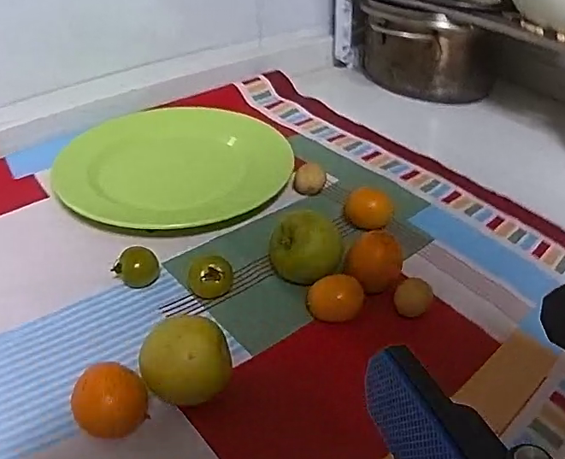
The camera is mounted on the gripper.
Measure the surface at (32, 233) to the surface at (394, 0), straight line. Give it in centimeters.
50.5cm
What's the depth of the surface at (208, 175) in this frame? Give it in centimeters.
47.2cm
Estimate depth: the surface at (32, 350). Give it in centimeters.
29.7cm
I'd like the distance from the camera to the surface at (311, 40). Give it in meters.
0.702m
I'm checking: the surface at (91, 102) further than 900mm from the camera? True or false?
False
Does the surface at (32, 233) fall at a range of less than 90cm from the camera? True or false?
True
